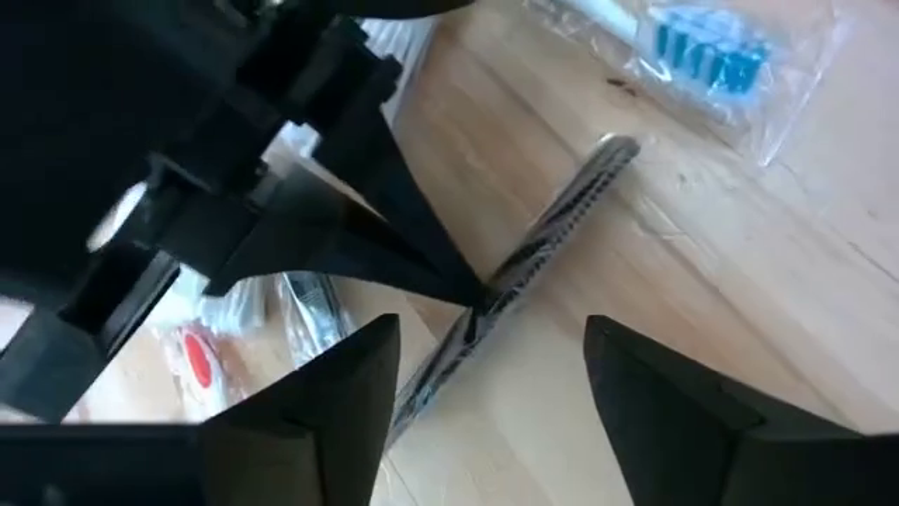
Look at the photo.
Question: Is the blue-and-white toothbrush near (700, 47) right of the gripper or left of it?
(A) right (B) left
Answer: (A)

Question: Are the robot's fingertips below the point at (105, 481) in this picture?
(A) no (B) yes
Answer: (A)

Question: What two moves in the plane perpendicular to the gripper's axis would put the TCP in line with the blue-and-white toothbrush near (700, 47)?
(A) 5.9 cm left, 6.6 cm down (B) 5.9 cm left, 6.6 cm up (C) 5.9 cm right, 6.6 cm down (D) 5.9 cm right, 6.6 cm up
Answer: (D)

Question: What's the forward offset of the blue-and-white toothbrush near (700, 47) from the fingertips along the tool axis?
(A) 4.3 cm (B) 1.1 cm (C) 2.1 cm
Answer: (A)

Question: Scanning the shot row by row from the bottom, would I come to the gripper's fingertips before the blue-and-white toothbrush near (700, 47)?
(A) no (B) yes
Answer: (B)

